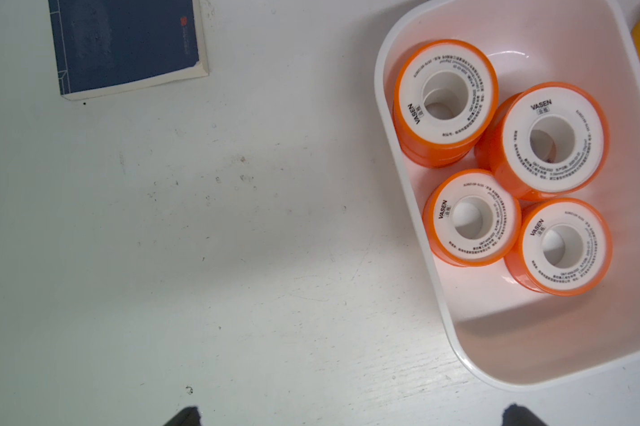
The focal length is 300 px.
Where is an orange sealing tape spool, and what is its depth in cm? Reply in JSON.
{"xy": [445, 95], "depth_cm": 22.6}
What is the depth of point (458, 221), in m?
0.25
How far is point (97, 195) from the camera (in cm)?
26.8
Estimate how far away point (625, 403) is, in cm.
25.3
